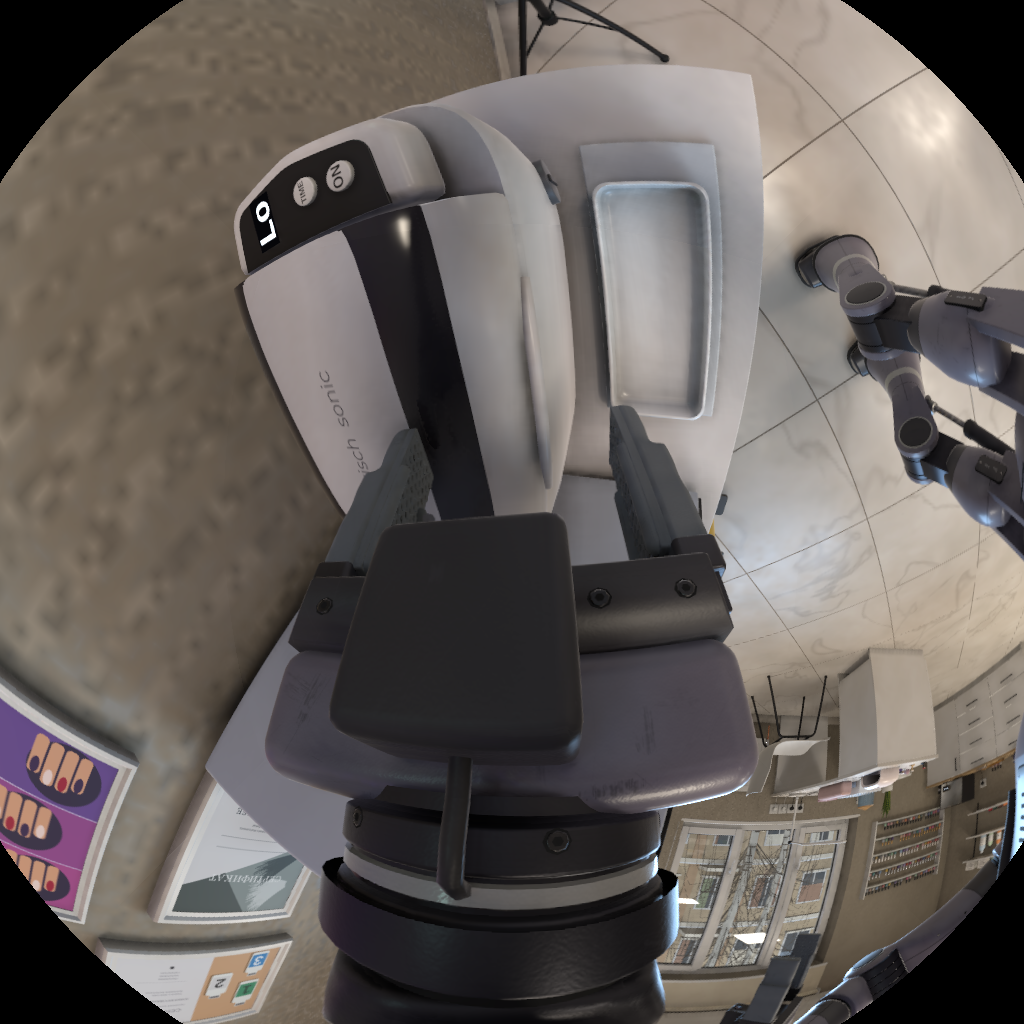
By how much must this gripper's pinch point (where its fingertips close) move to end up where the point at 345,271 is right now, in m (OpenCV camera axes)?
(-0.068, -0.066, -0.042)

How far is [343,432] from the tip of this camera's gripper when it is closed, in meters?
0.096

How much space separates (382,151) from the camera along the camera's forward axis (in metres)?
0.086

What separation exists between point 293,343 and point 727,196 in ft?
0.988

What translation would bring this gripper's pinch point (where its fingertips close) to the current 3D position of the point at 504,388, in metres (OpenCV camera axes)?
(-0.005, -0.026, 0.004)

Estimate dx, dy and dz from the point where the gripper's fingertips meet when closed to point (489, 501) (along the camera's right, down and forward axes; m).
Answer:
(-0.014, 0.024, 0.046)

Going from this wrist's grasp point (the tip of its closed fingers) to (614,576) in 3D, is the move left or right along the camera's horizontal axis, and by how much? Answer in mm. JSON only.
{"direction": "right", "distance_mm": 19}

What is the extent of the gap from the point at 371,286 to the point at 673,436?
0.296m

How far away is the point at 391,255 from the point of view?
11.0cm

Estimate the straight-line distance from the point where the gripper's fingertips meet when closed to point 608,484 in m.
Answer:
0.233

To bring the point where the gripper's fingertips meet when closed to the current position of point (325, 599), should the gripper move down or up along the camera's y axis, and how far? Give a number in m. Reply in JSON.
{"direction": "down", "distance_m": 0.050}

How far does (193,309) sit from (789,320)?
46.45 inches

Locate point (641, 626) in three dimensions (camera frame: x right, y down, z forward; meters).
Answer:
(0.024, 0.021, 0.062)

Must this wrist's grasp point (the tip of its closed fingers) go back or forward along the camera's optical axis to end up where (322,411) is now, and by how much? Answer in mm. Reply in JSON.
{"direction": "forward", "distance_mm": 19}

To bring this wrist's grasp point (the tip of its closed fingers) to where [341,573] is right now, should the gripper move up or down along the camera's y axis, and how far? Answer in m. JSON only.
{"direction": "down", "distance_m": 0.047}

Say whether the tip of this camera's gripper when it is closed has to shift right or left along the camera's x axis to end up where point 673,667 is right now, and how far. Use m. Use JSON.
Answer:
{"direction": "right", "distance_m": 0.026}

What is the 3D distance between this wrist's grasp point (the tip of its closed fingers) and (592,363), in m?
0.195

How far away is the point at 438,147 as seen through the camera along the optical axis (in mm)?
102

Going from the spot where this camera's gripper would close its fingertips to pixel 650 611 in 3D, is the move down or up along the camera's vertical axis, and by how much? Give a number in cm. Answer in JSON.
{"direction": "down", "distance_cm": 4.9}

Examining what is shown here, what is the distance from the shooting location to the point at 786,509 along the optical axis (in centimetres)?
109.1
